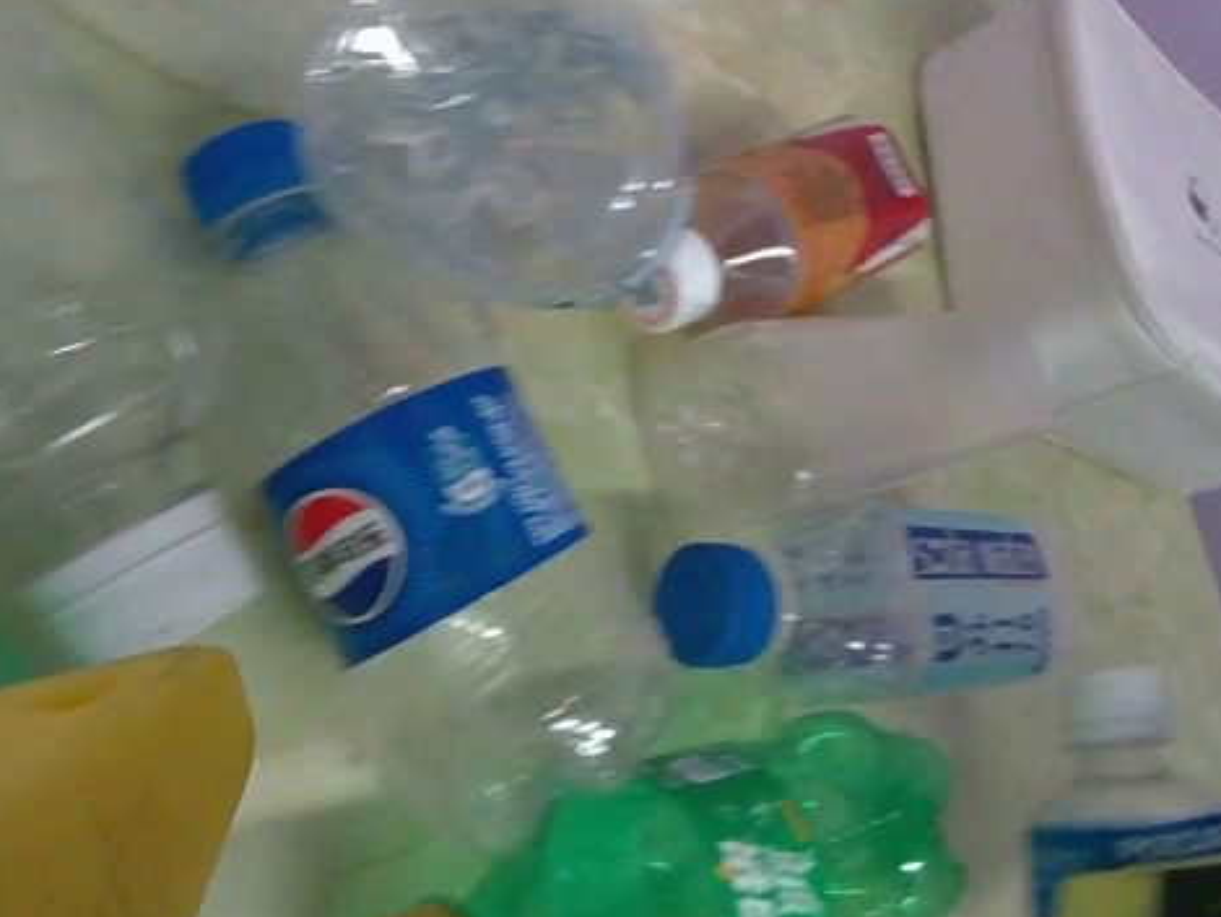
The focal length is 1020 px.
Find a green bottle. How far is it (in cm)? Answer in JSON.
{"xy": [741, 868], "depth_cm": 20.8}
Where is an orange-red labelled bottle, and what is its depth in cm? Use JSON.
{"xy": [806, 219], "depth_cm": 32.0}
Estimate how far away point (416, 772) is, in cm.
19.8
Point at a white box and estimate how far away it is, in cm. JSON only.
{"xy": [1131, 245], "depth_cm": 43.3}
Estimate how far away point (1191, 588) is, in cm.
58.0
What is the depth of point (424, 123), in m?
0.17
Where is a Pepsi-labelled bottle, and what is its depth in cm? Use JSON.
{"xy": [429, 518], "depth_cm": 19.4}
